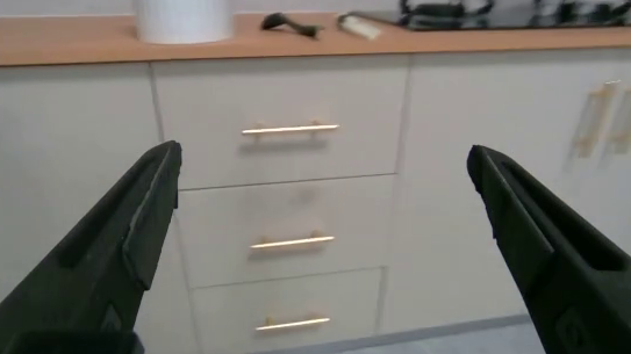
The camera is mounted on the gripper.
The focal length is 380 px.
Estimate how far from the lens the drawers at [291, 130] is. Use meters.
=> 0.627
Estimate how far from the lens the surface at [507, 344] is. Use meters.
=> 1.033
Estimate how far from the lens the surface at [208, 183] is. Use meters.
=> 0.664
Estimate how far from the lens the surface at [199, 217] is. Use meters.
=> 0.693
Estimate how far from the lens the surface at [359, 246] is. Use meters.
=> 0.821
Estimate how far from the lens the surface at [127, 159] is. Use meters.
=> 0.607
